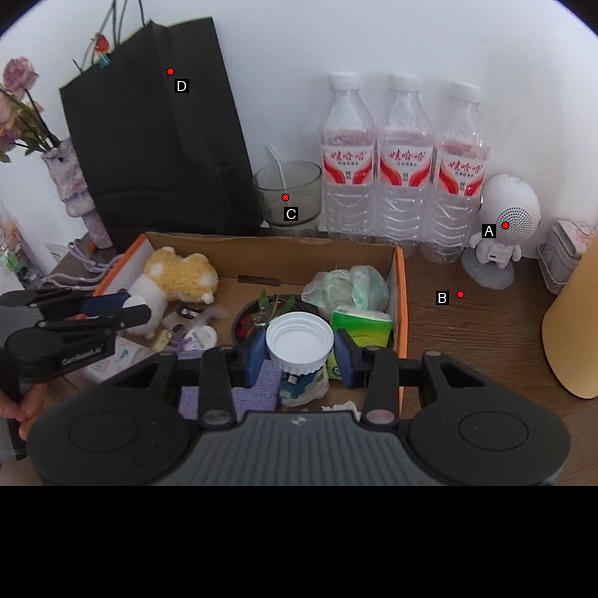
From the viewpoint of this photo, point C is 30.3 cm away.
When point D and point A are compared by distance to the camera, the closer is point D.
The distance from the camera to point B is 29.2 cm.
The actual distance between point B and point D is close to 39.4 cm.
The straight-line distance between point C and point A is 25.0 cm.
